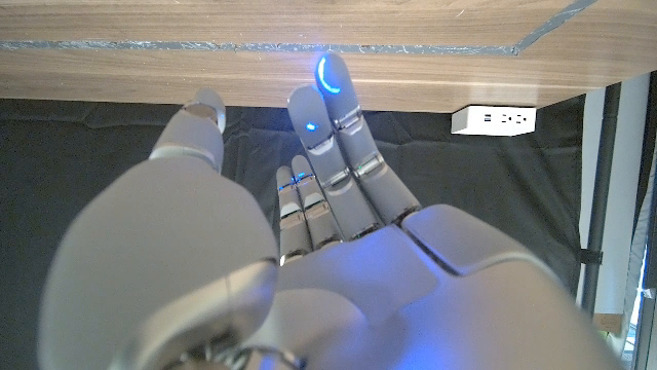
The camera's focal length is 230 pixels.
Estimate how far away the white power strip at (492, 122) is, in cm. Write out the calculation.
True span ≈ 5.7 cm
Edge pixels: (492, 135), (493, 107)
Span in the image = √((493 - 492)² + (135 - 107)²) = 28 px
Depth = focal length × true span / span in the image = 230 × 5.7 / 28 = 46.8 cm
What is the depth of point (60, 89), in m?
0.49
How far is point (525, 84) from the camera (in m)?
0.37
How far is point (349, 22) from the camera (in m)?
0.24
